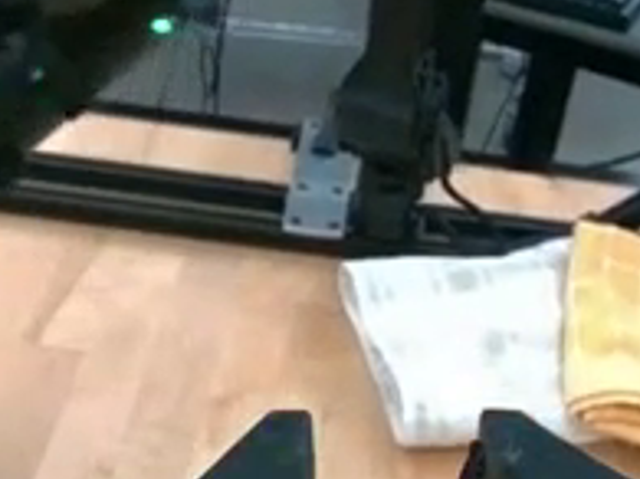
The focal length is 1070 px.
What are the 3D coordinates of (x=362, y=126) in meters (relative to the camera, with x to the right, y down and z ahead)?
(0.032, -0.084, 0.810)

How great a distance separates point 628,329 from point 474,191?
0.820ft

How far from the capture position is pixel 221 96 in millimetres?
2741

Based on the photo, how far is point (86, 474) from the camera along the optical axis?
66.0 centimetres

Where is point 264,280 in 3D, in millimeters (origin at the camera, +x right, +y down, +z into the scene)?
(-44, 33, 845)

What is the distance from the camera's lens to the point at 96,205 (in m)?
0.888

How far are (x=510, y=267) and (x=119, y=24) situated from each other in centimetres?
43.6

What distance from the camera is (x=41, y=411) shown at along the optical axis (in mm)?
700

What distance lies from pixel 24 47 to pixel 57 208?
1.476 ft

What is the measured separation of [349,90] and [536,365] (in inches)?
9.59

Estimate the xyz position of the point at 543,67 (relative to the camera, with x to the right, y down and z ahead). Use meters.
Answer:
(0.268, -0.205, 1.291)

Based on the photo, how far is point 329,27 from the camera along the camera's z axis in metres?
3.022

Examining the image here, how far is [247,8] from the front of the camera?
10.036 ft

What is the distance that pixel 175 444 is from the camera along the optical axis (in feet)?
2.263

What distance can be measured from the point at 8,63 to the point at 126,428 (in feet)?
1.034

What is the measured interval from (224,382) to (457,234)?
25.3 centimetres

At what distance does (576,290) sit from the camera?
2.575 ft

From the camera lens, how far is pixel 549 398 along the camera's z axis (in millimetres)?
726
